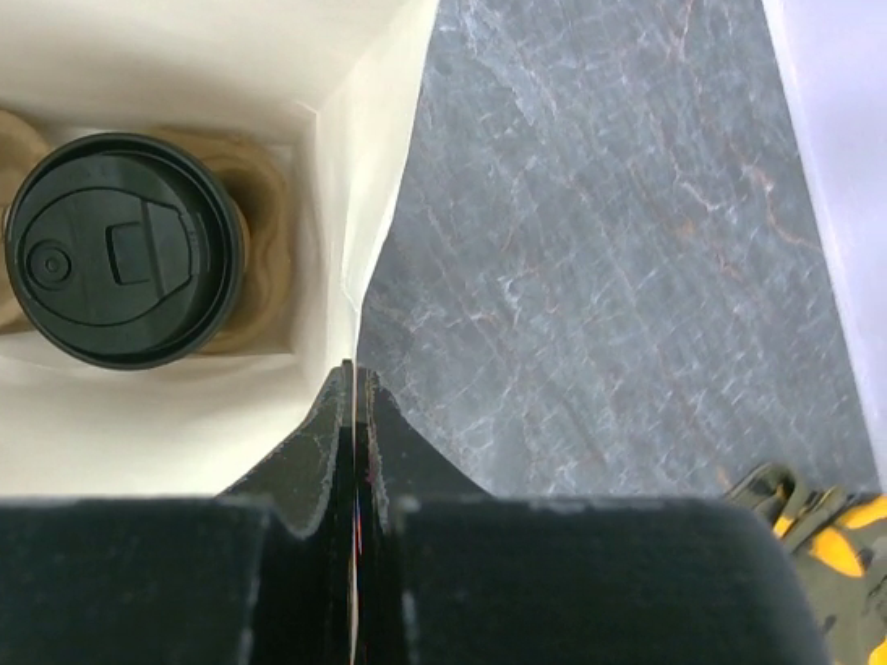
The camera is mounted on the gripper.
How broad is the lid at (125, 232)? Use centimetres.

8.0 cm

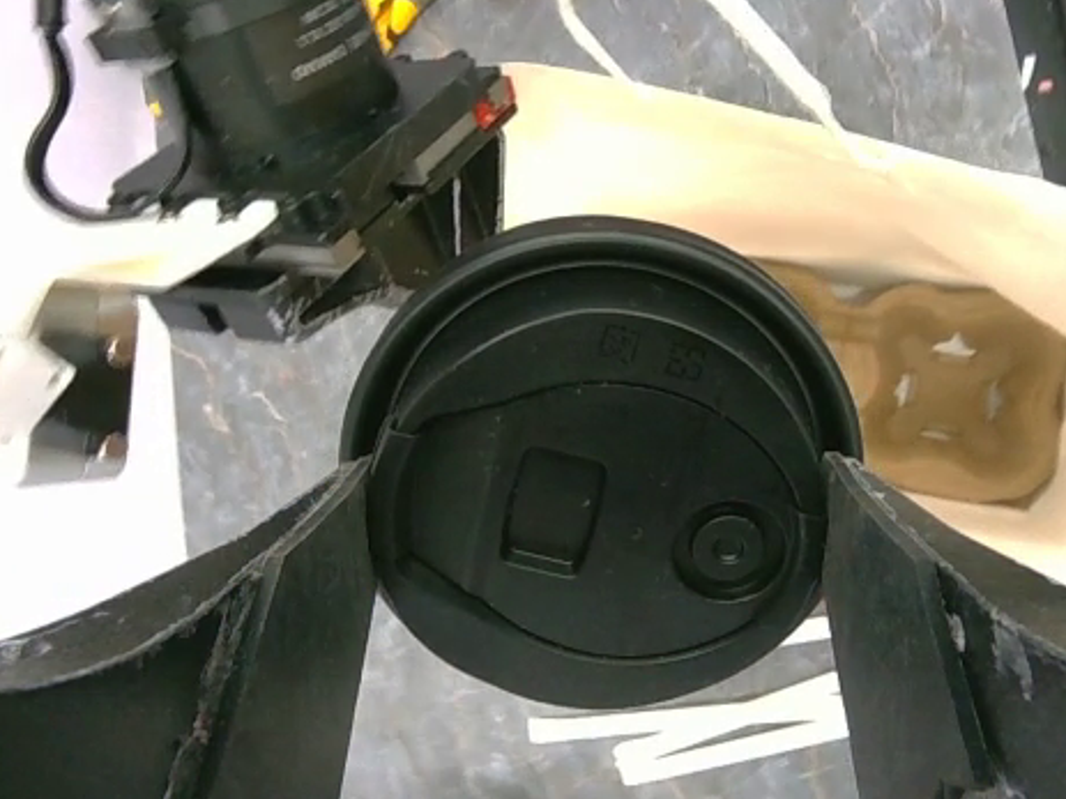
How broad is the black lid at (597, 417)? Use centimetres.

7.8 cm

